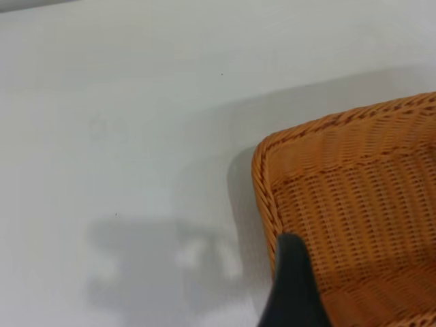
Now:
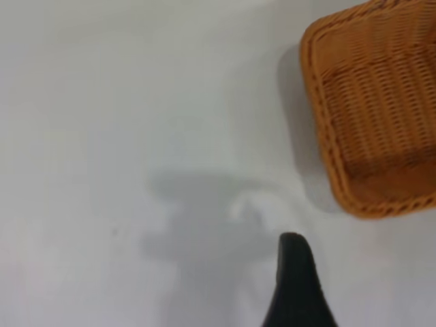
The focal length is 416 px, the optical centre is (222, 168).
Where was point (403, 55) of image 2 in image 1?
[354, 165]
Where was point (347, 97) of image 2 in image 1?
[299, 206]
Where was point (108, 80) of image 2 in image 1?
[34, 178]
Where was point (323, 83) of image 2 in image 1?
[274, 191]
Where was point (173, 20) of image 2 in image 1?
[114, 115]
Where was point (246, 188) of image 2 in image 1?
[190, 306]
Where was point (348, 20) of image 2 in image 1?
[301, 135]
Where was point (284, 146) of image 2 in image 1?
[232, 256]
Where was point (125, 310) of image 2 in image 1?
out of view
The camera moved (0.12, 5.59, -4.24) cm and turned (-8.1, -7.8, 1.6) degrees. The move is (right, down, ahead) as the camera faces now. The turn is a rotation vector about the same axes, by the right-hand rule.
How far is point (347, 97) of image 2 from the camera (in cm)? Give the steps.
Match in image 1: (299, 206)
Lens distortion: small
Without the rotation = (299, 206) rotated by (8.1, 7.8, -1.6) degrees = (360, 144)
Parallax in y = 144 − 97 = 47 px
Pixels from centre = 144 − 168 = -24 px
Depth = (focal length × move down − pixels from centre × move ahead) / parallax = (416 × 5.59 − (-24) × (-4.24)) / 47 = (2325.44 − 101.76) / 47 = 2223.68 / 47 = 47.3 cm
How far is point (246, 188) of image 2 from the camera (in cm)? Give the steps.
Match in image 1: (190, 306)
Lens distortion: small
Without the rotation = (190, 306) rotated by (8.1, 7.8, -1.6) degrees = (250, 243)
Parallax in y = 243 − 188 = 55 px
Pixels from centre = 243 − 168 = 75 px
Depth = (focal length × move down − pixels from centre × move ahead) / parallax = (416 × 5.59 − 75 × (-4.24)) / 55 = (2325.44 − (-318)) / 55 = 2643.44 / 55 = 48.1 cm
